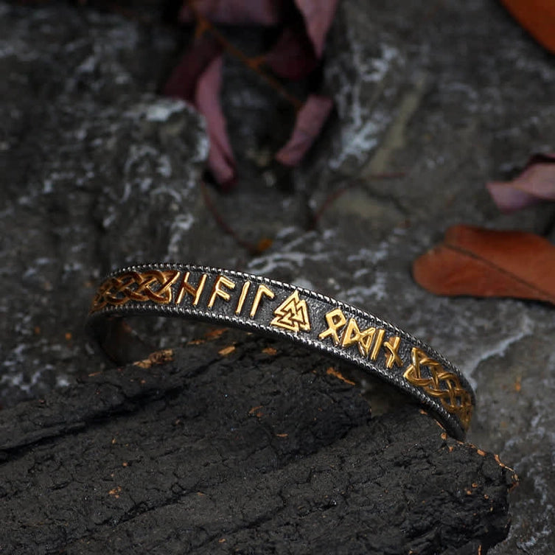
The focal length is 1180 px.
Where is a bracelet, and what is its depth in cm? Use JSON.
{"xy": [292, 325], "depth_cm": 19.1}
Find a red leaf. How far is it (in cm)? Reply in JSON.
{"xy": [215, 124], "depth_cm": 24.2}
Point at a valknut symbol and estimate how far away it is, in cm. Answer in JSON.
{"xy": [292, 314], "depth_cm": 19.2}
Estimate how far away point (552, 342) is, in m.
0.21
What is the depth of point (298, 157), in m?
0.24
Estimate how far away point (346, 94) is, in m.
0.24
